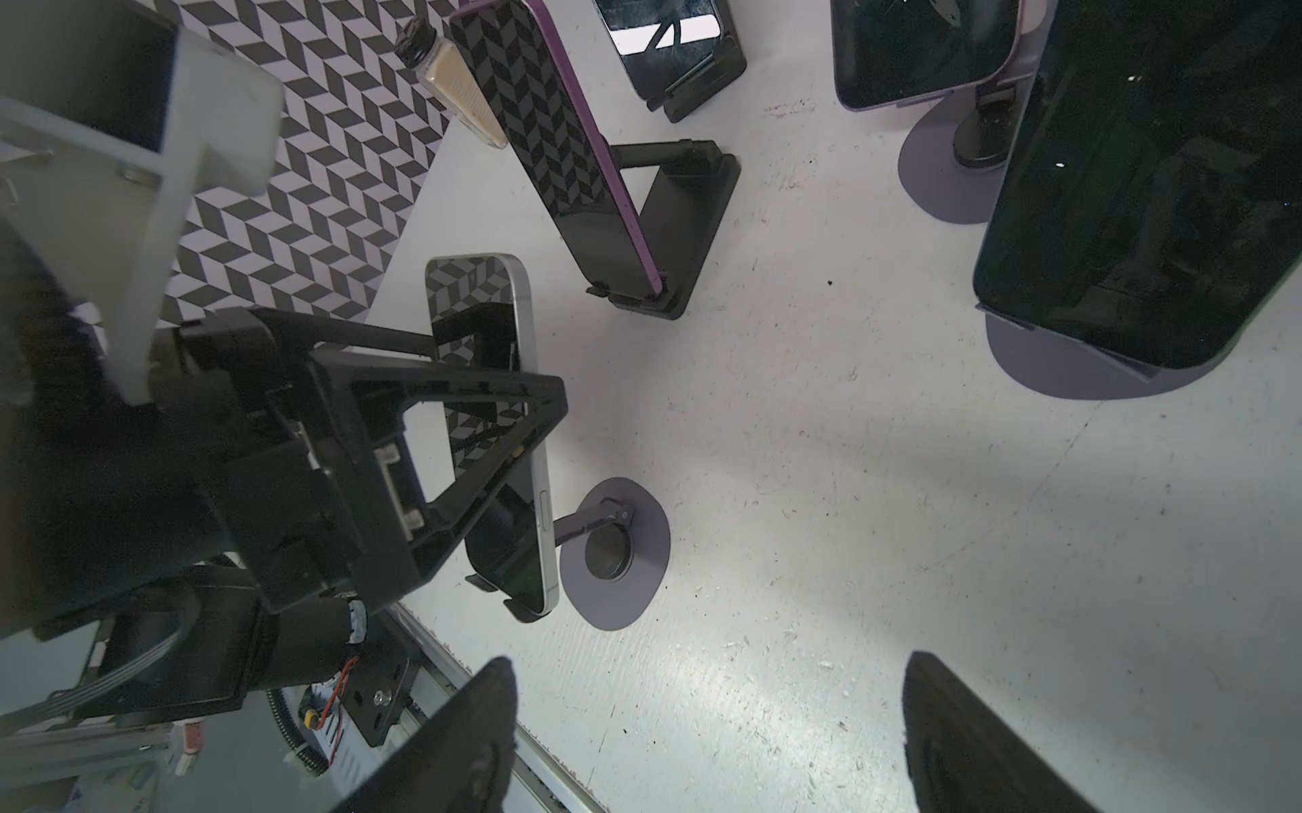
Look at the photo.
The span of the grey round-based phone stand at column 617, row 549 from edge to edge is 8.4 centimeters.
